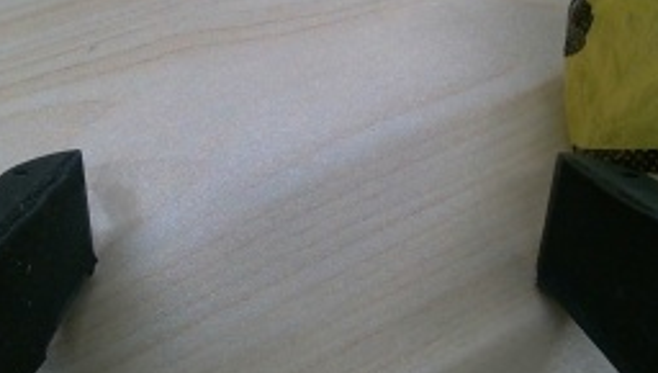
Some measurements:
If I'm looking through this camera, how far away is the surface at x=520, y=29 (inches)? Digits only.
5.3
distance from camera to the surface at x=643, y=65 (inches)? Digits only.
3.6
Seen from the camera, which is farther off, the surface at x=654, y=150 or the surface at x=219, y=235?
surface at x=219, y=235
